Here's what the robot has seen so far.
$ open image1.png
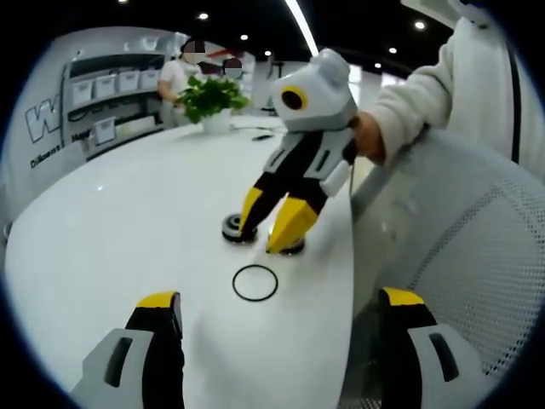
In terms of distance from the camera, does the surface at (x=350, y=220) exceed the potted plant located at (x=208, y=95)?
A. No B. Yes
A
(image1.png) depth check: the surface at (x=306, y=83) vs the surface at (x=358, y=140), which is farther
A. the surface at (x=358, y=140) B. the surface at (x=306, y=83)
A
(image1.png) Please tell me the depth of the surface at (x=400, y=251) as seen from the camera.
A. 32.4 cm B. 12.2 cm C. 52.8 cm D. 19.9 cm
D
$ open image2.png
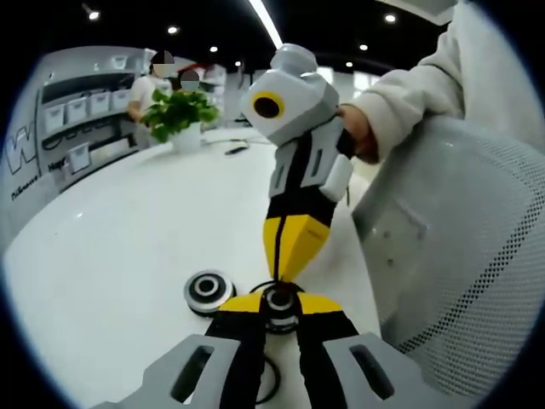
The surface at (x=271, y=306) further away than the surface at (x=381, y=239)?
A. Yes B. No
B
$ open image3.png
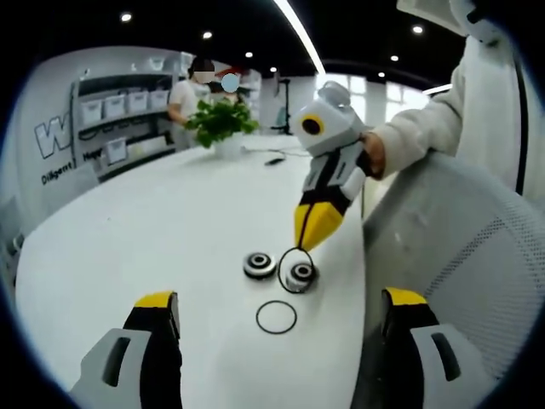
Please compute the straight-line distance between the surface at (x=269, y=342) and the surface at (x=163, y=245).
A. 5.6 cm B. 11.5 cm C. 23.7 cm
C
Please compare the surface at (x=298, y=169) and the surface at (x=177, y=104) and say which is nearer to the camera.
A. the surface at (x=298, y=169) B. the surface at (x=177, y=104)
A
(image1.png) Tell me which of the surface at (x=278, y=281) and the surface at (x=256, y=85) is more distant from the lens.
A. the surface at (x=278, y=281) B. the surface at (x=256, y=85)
B
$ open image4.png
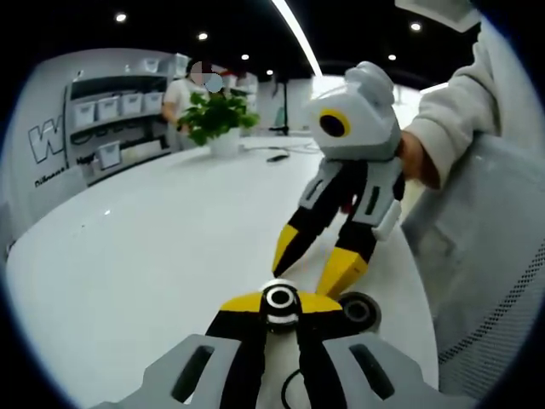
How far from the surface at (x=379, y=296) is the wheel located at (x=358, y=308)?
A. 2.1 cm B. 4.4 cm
B
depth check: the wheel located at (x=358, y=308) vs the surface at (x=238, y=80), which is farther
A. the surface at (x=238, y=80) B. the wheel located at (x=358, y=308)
A
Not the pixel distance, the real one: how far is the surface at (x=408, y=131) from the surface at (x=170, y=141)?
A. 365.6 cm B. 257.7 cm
B
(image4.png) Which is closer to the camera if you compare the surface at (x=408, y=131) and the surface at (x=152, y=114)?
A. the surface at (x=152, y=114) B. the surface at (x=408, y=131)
B
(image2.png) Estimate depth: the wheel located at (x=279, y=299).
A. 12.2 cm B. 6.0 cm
A
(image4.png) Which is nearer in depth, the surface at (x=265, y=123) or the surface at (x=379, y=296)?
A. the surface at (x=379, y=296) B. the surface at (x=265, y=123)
A
